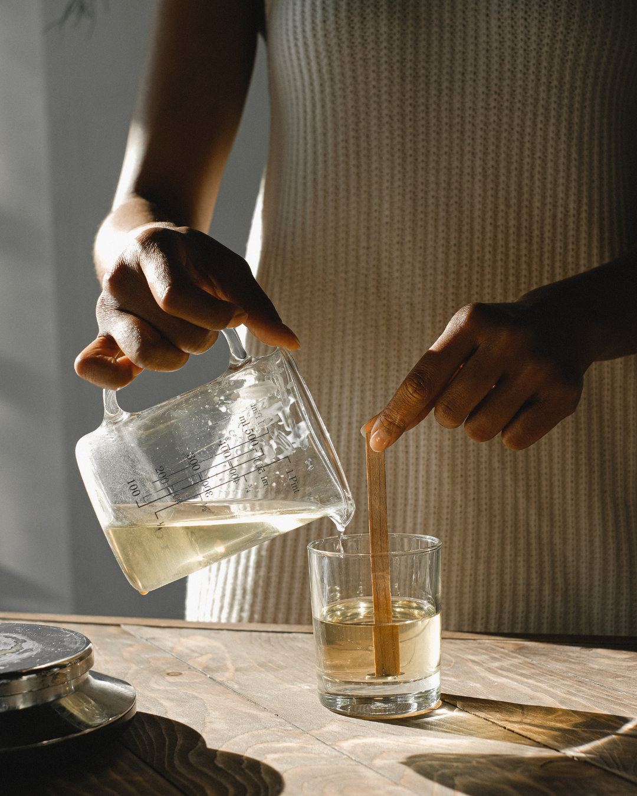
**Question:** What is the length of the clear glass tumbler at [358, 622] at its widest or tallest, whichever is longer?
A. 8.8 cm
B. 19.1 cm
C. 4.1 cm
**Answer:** A

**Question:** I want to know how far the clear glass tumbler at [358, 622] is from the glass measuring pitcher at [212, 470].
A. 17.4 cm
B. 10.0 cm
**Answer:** B

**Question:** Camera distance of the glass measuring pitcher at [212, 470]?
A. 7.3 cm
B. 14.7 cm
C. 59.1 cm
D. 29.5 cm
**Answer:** C

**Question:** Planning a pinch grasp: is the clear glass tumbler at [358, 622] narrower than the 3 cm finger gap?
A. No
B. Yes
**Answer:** A

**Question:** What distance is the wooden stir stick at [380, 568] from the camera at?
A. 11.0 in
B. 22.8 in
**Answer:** B

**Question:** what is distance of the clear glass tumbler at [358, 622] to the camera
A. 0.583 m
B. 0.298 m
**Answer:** A

